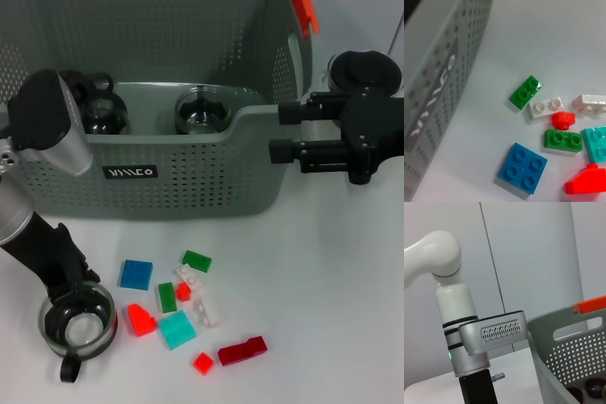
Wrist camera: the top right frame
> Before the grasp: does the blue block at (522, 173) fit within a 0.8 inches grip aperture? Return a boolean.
False
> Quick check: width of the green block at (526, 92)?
The span of the green block at (526, 92) from edge to edge is 0.6 inches.
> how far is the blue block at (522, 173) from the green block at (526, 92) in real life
The 3D distance between the green block at (526, 92) and the blue block at (522, 173) comes to 2.8 inches.
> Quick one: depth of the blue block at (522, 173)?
The estimated depth of the blue block at (522, 173) from the camera is 8.2 inches.
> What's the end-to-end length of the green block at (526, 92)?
The overall length of the green block at (526, 92) works out to 1.3 inches.
